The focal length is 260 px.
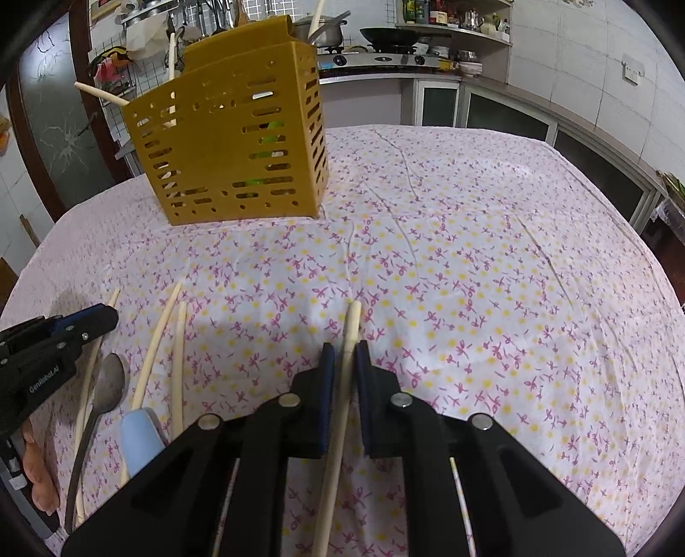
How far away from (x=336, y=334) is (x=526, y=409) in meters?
0.106

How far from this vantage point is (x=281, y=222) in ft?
0.638

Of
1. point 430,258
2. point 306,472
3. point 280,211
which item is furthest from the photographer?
point 280,211

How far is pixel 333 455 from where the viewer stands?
92 millimetres

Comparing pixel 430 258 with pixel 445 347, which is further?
pixel 430 258

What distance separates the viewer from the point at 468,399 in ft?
0.338

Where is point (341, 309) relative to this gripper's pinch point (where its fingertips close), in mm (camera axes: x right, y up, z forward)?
(-2, 21, 11)

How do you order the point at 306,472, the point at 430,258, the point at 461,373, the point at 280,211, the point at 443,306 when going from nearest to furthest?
the point at 306,472, the point at 461,373, the point at 443,306, the point at 430,258, the point at 280,211

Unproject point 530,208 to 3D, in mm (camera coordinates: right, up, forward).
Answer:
(169, 66, 189)

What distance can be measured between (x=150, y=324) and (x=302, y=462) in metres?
0.132

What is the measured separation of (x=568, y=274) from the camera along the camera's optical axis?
0.140 m

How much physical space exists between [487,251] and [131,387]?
248mm

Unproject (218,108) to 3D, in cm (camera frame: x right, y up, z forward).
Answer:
(-8.3, 11.5, 13.3)

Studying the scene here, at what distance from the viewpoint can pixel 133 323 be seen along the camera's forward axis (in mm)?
142

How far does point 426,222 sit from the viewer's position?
0.596ft

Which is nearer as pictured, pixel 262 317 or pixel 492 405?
pixel 492 405

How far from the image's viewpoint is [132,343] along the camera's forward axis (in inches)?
5.19

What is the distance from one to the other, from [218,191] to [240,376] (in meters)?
0.145

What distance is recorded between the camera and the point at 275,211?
0.198 metres

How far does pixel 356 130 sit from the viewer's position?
12.20 inches

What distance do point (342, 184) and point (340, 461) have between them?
20.8cm

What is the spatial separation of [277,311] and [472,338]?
106 millimetres

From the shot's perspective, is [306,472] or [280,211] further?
[280,211]

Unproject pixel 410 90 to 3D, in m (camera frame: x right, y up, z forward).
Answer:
(0.301, 0.855, 0.929)

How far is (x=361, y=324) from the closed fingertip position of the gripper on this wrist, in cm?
1.7

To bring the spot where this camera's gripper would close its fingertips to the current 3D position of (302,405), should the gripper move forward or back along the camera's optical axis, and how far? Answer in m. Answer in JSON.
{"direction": "back", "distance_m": 0.054}

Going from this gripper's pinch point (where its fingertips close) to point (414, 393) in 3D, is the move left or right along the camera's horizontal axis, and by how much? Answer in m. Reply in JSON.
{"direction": "right", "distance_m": 0.031}
